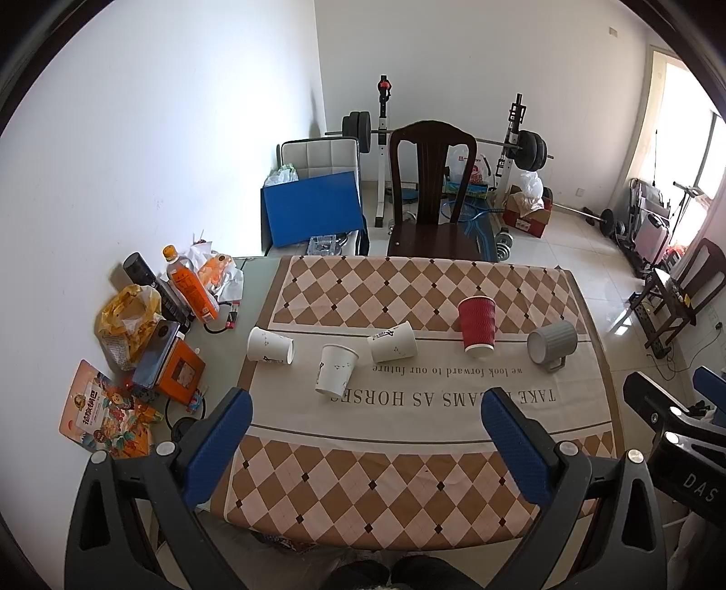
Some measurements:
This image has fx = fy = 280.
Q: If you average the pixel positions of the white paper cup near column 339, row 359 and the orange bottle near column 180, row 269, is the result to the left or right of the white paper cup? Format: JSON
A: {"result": "left"}
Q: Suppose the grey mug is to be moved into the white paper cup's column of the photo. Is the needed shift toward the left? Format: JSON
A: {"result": "yes"}
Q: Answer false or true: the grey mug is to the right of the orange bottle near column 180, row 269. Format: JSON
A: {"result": "true"}
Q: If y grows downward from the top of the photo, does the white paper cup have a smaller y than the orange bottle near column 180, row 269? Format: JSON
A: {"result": "no"}
